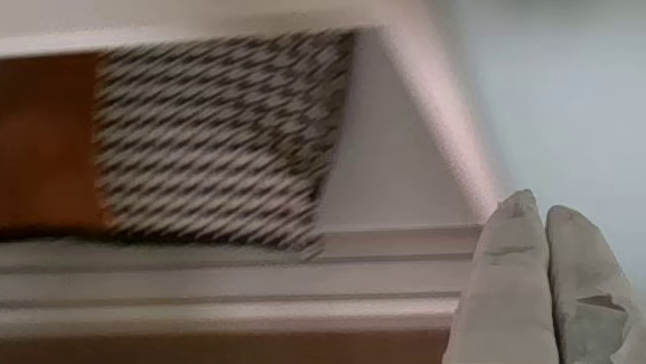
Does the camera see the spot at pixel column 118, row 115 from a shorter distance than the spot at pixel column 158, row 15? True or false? false
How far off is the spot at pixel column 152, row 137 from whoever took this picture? From the lens, the spot at pixel column 152, row 137 is about 30.3 inches away.
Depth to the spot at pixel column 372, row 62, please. Relative to the camera, the spot at pixel column 372, row 62 sits at a depth of 34.0 inches.
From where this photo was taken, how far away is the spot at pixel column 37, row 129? Along the camera's viewing axis, the spot at pixel column 37, row 129 is 31.7 inches out.
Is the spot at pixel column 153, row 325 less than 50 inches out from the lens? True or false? true
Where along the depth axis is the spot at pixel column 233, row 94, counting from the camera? The camera is separated from the spot at pixel column 233, row 94 by 29.4 inches.
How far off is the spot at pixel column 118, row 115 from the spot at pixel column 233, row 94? The estimated distance from the spot at pixel column 118, row 115 to the spot at pixel column 233, row 94 is 4.8 inches.
